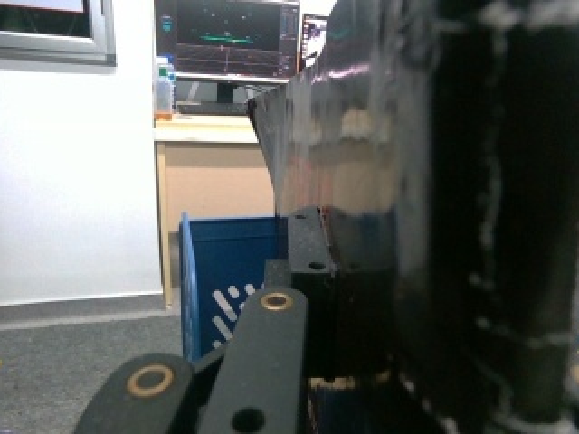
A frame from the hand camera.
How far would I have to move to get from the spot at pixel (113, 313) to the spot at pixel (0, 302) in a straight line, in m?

approx. 0.38 m

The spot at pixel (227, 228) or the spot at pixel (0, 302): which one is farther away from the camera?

the spot at pixel (0, 302)

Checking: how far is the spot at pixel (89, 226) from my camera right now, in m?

approx. 1.40 m

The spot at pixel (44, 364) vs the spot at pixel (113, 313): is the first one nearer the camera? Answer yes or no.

yes

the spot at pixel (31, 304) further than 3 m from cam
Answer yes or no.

no

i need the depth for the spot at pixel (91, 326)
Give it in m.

approx. 1.47 m

